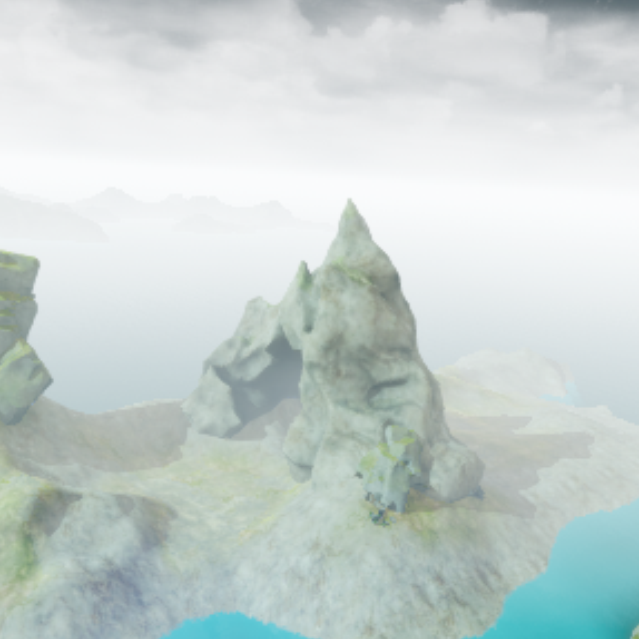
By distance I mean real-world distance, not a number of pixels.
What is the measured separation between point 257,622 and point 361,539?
418 inches

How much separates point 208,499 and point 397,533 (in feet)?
72.1

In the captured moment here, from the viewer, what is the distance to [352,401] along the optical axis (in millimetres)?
76488

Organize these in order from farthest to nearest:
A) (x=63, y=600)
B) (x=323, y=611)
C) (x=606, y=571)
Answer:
(x=606, y=571)
(x=323, y=611)
(x=63, y=600)

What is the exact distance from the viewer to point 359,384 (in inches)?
3052

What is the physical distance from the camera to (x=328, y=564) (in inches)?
2529

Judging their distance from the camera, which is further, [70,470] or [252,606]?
[70,470]

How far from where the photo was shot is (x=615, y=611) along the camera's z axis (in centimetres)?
7060

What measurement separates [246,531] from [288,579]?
8063mm

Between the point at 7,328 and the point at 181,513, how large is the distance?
27.4 meters

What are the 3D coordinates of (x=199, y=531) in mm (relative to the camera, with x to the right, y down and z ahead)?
(-11016, 19227, 71472)

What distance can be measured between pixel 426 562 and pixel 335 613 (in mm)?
9096

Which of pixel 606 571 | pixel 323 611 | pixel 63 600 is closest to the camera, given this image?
pixel 63 600

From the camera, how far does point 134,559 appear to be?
6479 cm

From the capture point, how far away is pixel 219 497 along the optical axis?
7863cm

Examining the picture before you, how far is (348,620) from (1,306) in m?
48.4

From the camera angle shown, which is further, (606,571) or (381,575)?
(606,571)

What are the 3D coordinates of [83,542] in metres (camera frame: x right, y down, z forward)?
(-19.46, 17.97, 64.21)

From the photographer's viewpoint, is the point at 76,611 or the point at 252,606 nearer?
the point at 76,611

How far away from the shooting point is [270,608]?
63.3 m

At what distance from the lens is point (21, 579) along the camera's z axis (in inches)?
2342

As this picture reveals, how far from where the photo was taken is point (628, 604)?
72.3 metres

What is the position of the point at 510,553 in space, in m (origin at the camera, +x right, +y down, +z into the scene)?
(18.81, 22.00, 72.00)
